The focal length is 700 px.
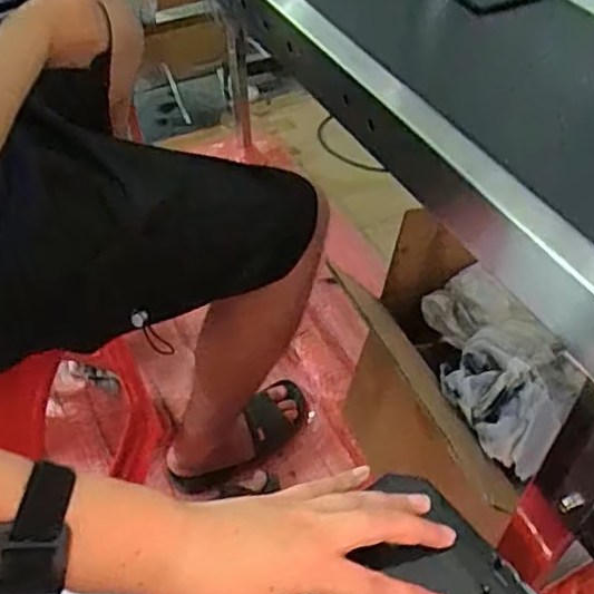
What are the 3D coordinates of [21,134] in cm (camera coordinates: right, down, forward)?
(-25.1, -14.8, 64.8)

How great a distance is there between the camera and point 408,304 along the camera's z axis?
101.7cm

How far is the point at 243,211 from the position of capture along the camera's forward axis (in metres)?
0.768

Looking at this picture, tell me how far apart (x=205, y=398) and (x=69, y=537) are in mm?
689

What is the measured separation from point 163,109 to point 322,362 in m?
1.020

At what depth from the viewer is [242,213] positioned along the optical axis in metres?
0.766

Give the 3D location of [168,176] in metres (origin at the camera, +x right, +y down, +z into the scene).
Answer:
(-0.130, -0.123, 0.720)

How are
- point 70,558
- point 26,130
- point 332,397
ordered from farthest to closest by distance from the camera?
point 332,397, point 26,130, point 70,558

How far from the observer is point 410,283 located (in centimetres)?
99.7

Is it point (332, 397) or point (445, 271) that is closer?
point (445, 271)

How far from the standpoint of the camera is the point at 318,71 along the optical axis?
62.3 centimetres

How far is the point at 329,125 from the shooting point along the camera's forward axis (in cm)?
193.4

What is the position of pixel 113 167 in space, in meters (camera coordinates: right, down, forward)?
(-0.175, -0.123, 0.676)

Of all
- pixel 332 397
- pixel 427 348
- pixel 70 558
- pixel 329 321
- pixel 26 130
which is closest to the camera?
pixel 70 558

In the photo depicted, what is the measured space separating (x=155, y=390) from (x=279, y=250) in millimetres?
551

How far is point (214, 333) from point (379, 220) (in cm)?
78.1

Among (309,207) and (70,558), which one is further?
(309,207)

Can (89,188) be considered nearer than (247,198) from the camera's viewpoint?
Yes

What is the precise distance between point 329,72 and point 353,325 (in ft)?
2.416

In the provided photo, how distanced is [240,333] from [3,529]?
24.80 inches

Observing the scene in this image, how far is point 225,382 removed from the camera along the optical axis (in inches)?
39.38

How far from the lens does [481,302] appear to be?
0.958m

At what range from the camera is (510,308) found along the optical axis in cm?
93.2
